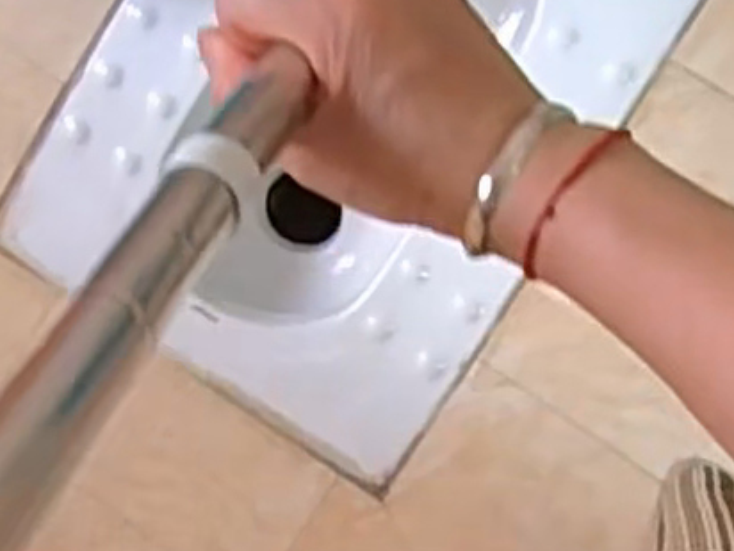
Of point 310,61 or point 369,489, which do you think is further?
point 369,489

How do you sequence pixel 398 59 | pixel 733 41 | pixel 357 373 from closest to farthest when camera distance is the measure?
1. pixel 398 59
2. pixel 733 41
3. pixel 357 373

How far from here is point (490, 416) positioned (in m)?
1.051

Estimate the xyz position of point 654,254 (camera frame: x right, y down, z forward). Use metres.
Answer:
(0.074, -0.006, 0.310)

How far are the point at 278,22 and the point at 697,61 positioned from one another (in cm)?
69.2

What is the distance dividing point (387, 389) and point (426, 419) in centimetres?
4.3

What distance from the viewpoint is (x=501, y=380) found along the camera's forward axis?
1.045m

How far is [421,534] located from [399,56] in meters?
0.787

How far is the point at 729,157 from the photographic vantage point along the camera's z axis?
97.3 cm

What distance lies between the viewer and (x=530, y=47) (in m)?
0.999

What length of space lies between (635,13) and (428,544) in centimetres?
49.0

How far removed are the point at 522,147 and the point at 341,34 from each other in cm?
6.3

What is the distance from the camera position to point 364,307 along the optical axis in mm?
1055

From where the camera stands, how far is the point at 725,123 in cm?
97.1

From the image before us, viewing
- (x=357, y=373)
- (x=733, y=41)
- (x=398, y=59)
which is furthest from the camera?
(x=357, y=373)

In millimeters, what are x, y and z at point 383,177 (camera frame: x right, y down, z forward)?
(5, -29, 354)

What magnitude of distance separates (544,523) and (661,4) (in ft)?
1.467

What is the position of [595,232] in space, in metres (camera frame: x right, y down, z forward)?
(0.062, -0.012, 0.322)

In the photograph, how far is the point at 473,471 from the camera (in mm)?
1061

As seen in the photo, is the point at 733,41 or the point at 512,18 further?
the point at 512,18

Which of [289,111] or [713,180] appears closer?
[289,111]

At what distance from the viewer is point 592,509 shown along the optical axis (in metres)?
1.026

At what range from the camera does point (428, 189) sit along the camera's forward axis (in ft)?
1.151
